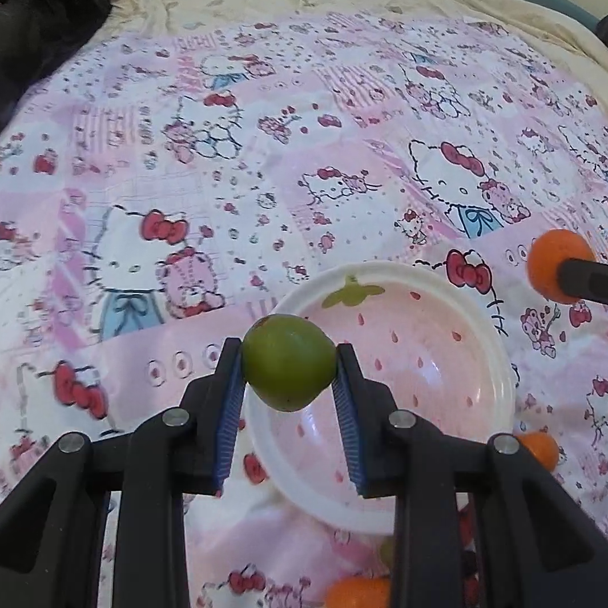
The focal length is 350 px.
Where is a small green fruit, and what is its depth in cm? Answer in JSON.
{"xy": [286, 354], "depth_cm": 10.3}
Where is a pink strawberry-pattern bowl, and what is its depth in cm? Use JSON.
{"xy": [419, 338], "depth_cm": 26.4}
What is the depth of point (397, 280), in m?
0.272
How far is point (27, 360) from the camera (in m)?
0.200
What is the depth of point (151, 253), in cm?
27.5
